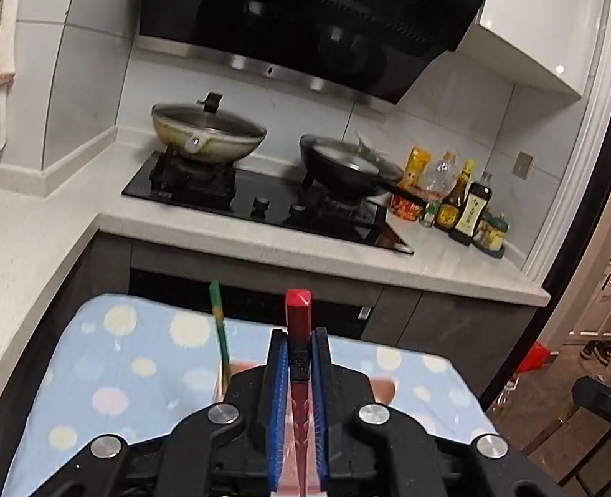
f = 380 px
**Question:** Of the spot at pixel (502, 375) and the spot at pixel (592, 318), which is a longer way from the camera? Answer in JSON.
**Answer:** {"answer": "spot at pixel (592, 318)"}

**Question:** How distant is the spot at pixel (486, 249) from the spot at pixel (592, 318) (metres)? Answer in JSON.
**Answer:** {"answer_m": 2.33}

**Question:** Camera-to-spot at pixel (448, 222) range (metres)? Answer in JSON.
**Answer:** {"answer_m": 1.31}

